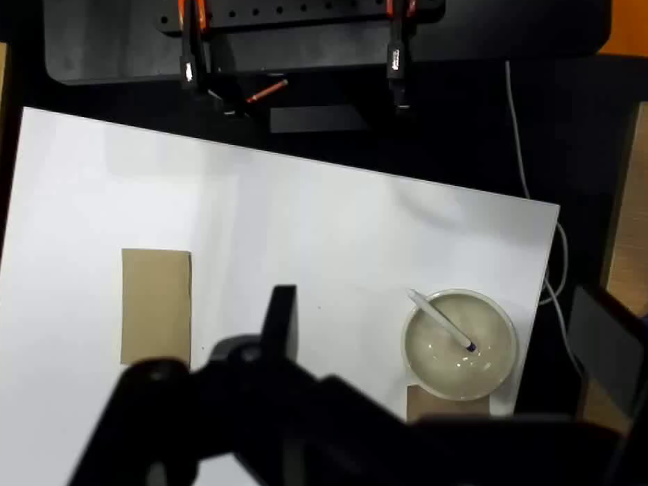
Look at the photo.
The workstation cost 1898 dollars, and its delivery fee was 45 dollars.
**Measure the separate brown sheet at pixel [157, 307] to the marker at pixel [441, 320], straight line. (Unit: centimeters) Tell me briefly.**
The distance is about 38.3 cm.

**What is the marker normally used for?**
It is normally used for writing or drawing.

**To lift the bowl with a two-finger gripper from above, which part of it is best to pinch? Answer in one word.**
Rim

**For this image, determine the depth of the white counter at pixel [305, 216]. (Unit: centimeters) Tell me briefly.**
I'd say 66.9 cm.

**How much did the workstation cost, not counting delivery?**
1898 dollars

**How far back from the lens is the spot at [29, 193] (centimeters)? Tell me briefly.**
The camera is 73.8 cm from the spot at [29, 193].

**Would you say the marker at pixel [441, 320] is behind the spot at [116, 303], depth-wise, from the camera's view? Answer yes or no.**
No.

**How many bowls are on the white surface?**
Just one

